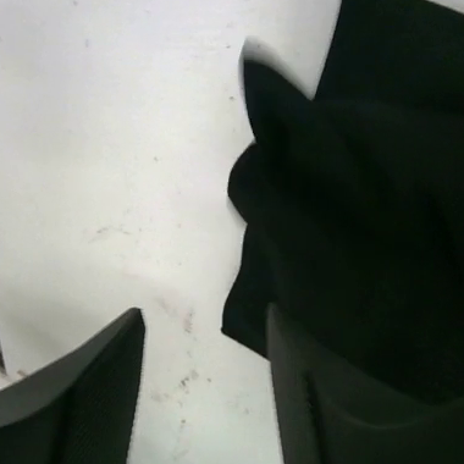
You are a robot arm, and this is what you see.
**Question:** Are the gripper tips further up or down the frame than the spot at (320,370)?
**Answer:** Up.

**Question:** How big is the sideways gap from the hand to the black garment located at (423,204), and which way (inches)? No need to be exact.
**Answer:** 3 inches to the right.

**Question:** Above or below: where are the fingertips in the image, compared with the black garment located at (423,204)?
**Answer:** Below.

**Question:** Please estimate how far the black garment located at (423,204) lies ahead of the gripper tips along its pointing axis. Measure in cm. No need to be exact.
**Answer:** Approximately 6 centimeters.

